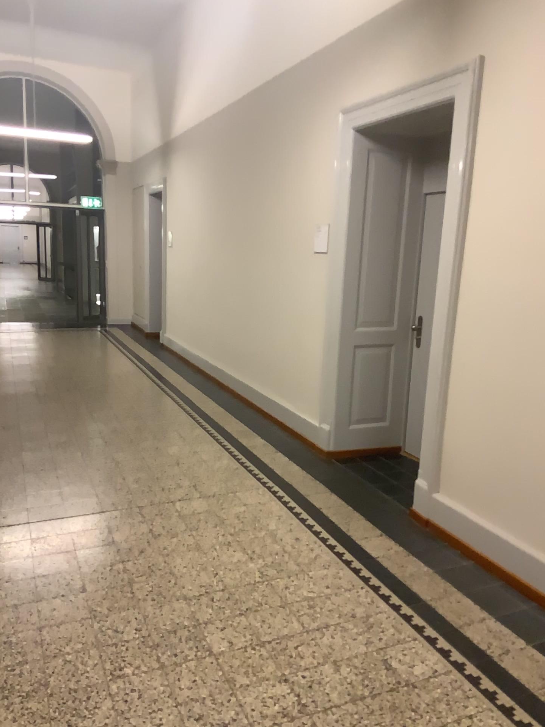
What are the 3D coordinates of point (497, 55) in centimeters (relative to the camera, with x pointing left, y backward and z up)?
(-108, -287, 148)

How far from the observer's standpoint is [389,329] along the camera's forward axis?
4533mm

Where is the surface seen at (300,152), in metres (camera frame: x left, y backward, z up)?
(-0.23, -4.75, 1.67)

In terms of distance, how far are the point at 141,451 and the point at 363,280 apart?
2055 millimetres

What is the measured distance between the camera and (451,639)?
2455mm

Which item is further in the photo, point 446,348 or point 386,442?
point 386,442

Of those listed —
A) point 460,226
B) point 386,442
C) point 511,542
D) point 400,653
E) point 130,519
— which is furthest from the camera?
point 386,442

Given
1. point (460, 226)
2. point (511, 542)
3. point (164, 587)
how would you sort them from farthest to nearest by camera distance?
point (460, 226), point (511, 542), point (164, 587)

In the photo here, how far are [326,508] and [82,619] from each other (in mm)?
1601

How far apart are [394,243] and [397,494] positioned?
5.93ft

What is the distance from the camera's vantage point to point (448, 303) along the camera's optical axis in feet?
10.7

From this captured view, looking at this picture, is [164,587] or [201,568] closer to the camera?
[164,587]

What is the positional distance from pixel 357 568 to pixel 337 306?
1.98 m

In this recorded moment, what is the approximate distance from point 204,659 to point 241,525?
112 cm

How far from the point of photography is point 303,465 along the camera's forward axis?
14.2 ft

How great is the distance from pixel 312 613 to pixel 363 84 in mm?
3272

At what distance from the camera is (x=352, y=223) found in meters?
4.23

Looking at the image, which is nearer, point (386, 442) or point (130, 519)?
point (130, 519)

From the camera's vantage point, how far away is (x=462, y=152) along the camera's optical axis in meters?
3.08

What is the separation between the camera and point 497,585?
9.28 feet

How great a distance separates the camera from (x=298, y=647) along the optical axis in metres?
2.37

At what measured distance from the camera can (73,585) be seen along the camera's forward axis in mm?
2719

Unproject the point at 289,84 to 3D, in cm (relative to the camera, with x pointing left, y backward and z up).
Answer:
(-14, -491, 229)
